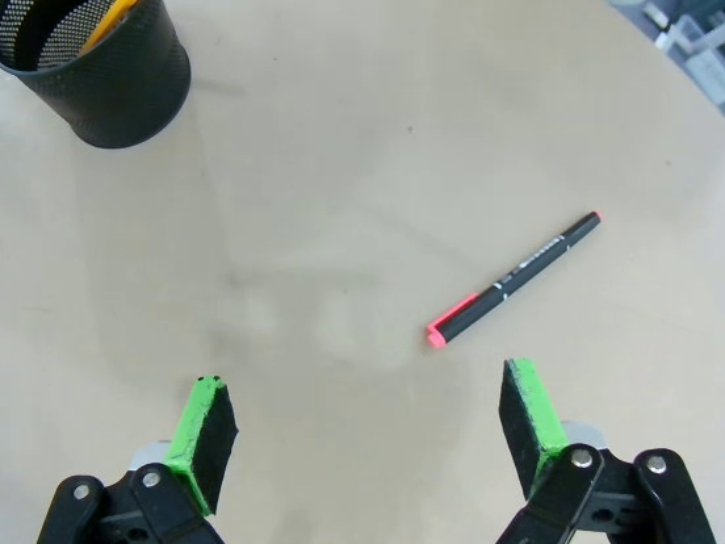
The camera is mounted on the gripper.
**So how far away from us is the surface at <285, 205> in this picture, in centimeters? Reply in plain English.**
The camera is separated from the surface at <285, 205> by 24.7 centimeters.

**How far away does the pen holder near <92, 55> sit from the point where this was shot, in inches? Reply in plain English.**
Seen from the camera, the pen holder near <92, 55> lies at a depth of 5.9 inches.

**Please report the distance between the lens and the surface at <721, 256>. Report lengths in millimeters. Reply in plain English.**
The depth of the surface at <721, 256> is 287 millimeters.

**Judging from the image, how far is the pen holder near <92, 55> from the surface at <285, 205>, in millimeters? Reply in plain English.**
The Euclidean distance from the pen holder near <92, 55> to the surface at <285, 205> measures 126 millimeters.

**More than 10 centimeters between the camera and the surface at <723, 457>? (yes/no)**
Yes.

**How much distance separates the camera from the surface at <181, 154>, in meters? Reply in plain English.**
From where the picture was taken, the surface at <181, 154> is about 0.243 meters away.

